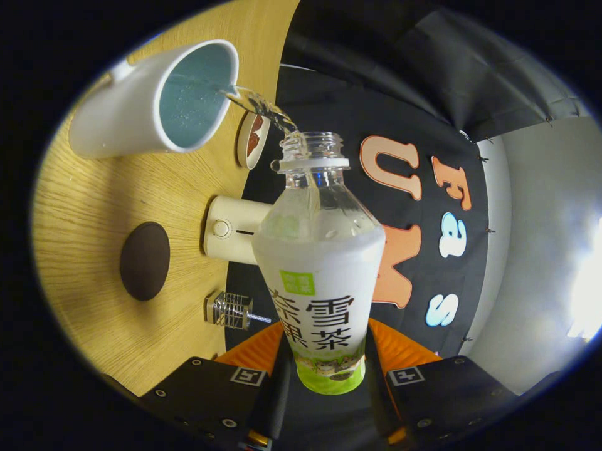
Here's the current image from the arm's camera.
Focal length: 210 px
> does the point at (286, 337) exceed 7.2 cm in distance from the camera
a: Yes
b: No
a
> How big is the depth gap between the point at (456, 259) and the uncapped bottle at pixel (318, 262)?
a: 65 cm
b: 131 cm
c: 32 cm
a
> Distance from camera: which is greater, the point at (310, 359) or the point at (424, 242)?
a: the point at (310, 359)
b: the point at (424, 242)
b
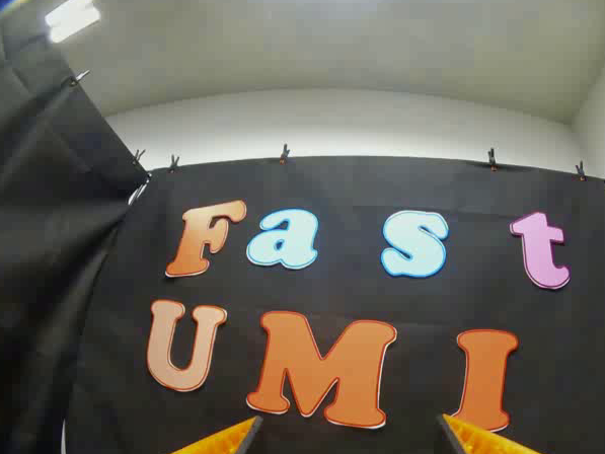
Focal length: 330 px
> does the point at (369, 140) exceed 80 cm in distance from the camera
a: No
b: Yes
b
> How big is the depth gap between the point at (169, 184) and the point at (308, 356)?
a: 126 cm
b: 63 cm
b
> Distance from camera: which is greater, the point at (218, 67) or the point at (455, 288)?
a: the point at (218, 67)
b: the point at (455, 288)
a
